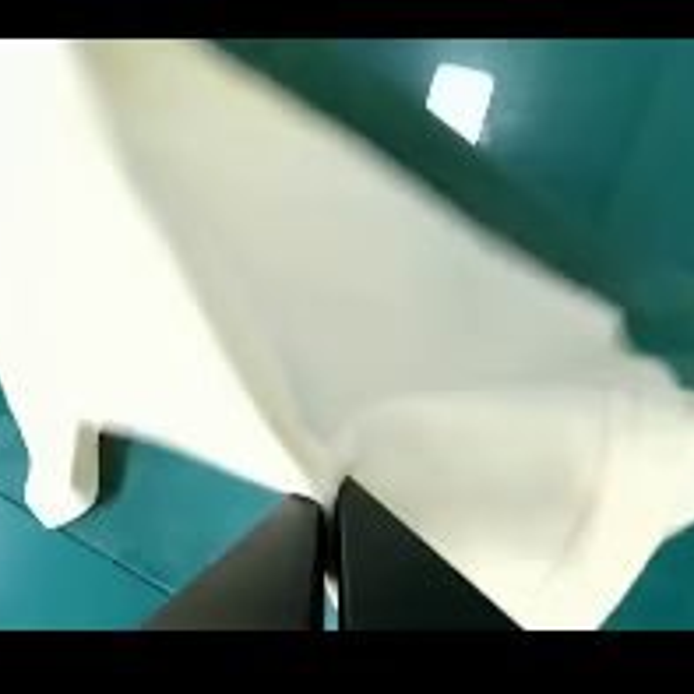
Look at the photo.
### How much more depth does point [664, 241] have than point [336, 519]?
~8.6 inches

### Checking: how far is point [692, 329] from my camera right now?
~14.3 inches

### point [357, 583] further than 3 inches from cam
yes

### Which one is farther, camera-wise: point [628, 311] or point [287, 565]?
point [628, 311]

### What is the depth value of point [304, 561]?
~4.8 inches

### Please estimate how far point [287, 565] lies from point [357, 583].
~0.4 inches

